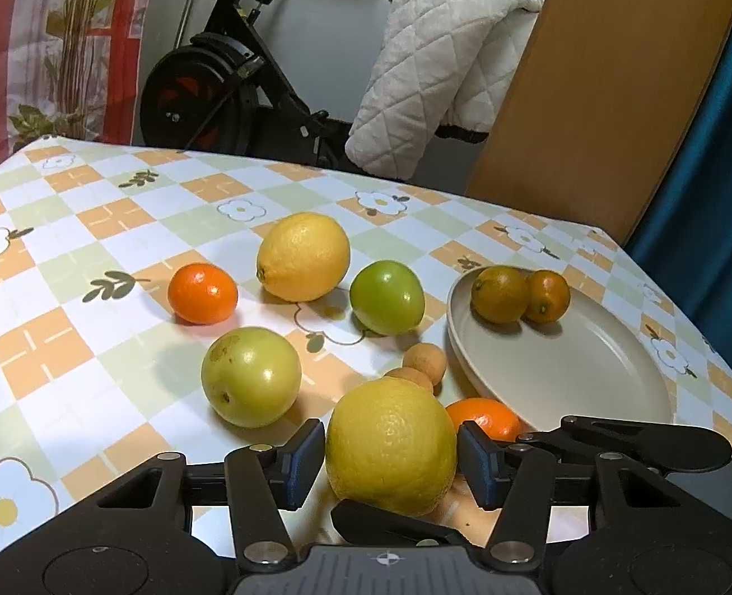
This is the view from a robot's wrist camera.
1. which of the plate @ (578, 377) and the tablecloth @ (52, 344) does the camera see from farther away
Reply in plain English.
The plate is the more distant one.
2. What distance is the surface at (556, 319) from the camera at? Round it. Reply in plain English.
Depth: 31cm.
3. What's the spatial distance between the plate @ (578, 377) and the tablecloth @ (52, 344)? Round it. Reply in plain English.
I'd say 36cm.
